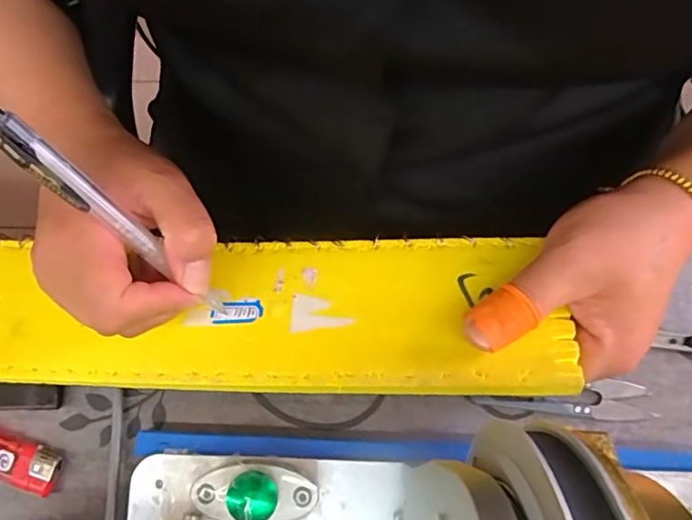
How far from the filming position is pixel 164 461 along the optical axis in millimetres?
279

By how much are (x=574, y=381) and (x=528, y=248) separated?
7.2cm

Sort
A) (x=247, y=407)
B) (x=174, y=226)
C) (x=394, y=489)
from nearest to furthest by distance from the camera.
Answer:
(x=174, y=226), (x=394, y=489), (x=247, y=407)

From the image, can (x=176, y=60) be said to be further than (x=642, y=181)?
Yes

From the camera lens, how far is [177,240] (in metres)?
0.247

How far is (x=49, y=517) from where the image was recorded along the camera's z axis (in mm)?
290

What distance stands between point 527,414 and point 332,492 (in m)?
0.119

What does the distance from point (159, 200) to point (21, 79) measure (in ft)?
0.358

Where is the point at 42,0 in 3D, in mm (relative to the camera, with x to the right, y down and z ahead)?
(-166, -142, 302)

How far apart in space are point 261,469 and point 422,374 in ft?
0.287

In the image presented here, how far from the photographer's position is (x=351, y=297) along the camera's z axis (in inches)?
11.23

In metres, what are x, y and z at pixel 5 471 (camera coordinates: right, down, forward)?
(-0.184, 0.115, 0.285)

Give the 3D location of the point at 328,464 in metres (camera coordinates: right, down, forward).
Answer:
(-0.009, 0.106, 0.283)

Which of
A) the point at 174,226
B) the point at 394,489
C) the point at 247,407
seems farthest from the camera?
the point at 247,407

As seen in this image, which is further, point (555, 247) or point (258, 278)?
point (258, 278)

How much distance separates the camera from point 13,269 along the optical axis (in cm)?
30.8

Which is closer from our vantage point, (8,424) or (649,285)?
(649,285)

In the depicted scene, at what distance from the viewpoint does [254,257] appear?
30.5 centimetres

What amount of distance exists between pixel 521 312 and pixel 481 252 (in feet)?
0.157

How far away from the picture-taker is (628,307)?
25.7cm

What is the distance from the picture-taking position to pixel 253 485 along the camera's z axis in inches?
9.83

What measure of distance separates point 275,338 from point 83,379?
10.5 centimetres

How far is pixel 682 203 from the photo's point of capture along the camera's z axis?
27.3 cm
